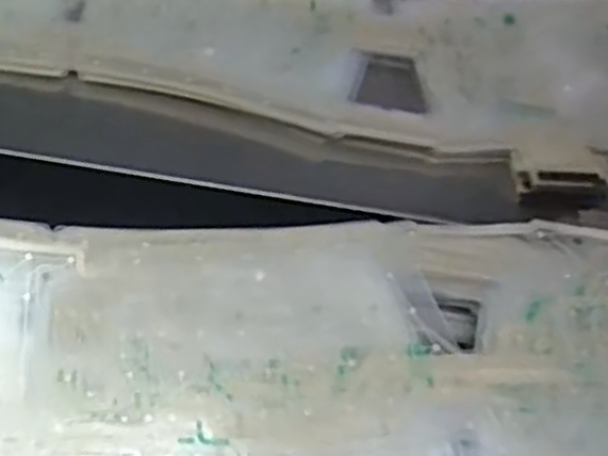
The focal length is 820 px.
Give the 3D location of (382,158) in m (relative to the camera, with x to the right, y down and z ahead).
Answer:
(0.039, -0.037, 0.452)

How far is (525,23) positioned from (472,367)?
237 millimetres

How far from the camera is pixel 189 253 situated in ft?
1.19

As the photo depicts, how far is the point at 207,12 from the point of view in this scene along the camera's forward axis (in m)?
0.47

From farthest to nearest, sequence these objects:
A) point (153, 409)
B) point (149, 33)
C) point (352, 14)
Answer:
point (352, 14), point (149, 33), point (153, 409)

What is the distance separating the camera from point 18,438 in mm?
298

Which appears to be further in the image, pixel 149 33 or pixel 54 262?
pixel 149 33

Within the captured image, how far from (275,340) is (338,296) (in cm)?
3.8

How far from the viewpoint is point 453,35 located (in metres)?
0.50

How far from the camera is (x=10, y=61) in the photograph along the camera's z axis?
0.43m

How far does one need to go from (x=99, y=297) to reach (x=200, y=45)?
0.18 meters

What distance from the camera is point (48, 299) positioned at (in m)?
0.33

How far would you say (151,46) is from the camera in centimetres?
44.7

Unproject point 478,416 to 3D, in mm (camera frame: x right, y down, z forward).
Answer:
(67, 76, 356)

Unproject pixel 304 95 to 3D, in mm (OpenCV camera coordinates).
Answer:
(-2, -71, 451)

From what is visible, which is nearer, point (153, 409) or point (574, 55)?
point (153, 409)

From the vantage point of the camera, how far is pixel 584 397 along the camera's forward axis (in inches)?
14.58

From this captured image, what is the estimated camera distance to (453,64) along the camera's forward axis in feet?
1.60

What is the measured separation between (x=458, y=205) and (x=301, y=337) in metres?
0.13

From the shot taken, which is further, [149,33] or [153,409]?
[149,33]

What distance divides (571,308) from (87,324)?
21.2 cm

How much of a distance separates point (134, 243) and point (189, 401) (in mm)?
79

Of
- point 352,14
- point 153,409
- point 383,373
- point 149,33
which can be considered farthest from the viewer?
point 352,14
